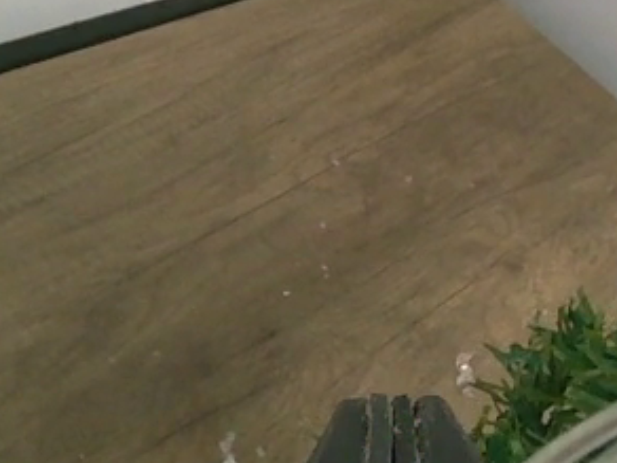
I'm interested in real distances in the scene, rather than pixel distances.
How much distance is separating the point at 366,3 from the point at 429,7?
6.6 centimetres

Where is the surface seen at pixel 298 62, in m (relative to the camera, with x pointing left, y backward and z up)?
(0.007, -0.640, 0.132)

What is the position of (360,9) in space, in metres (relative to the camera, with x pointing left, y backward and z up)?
(-0.045, -0.705, 0.193)

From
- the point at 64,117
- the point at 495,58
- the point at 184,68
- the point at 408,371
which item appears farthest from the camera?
the point at 495,58

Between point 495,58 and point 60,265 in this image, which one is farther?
point 495,58

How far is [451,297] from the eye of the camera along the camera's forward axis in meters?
0.542

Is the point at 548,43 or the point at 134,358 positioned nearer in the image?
the point at 134,358

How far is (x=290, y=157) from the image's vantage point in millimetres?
577

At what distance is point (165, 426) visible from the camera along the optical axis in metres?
0.440

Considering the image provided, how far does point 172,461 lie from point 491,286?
9.47 inches

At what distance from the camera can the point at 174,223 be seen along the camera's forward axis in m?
0.518

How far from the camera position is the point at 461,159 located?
625 millimetres

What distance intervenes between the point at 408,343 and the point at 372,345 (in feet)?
0.078

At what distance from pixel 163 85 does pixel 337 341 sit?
22.1cm

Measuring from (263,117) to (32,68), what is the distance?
0.513 feet

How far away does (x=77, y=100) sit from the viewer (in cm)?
55.3

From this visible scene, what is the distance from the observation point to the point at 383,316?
0.518m

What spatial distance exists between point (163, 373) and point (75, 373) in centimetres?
4.5

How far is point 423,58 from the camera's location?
2.256ft

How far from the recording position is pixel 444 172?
611 millimetres

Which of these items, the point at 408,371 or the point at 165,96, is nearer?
the point at 408,371

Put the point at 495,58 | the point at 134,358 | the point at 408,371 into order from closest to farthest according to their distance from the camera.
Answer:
the point at 134,358
the point at 408,371
the point at 495,58

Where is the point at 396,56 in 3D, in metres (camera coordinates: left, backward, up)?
(-0.074, -0.679, 0.146)
